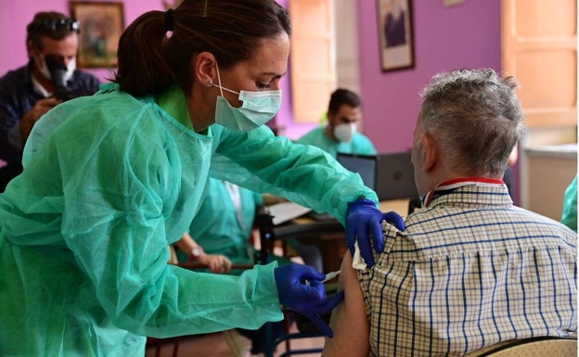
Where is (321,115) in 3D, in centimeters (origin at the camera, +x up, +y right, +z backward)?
(68, 34, -633)

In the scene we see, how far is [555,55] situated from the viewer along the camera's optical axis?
3320 millimetres

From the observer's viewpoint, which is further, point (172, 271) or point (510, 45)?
point (510, 45)

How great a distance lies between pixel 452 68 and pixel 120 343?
3.63 meters

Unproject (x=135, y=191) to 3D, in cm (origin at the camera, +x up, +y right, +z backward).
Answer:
(-2, -25, -94)

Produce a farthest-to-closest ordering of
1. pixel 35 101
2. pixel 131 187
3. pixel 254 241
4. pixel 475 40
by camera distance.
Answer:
pixel 475 40
pixel 254 241
pixel 35 101
pixel 131 187

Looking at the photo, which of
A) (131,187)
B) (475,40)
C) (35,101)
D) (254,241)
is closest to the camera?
(131,187)

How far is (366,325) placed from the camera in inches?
40.6

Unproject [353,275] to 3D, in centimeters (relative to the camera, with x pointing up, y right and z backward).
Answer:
(-17, 11, -104)

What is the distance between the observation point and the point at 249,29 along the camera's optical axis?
1.05 meters

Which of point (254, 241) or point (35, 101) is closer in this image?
point (35, 101)

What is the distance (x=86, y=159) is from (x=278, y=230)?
1323 mm

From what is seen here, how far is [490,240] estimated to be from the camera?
993 mm

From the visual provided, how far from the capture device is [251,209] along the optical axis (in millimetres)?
2775

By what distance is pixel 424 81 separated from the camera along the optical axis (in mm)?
4555

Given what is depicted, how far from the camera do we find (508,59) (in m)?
3.31

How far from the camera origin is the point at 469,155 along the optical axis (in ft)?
3.45

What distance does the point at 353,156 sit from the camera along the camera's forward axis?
2.51 meters

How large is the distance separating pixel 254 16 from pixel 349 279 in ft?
1.65

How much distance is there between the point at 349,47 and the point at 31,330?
4.61m

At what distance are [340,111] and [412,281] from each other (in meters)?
2.49

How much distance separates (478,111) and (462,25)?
3.24 metres

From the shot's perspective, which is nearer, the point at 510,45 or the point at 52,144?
the point at 52,144
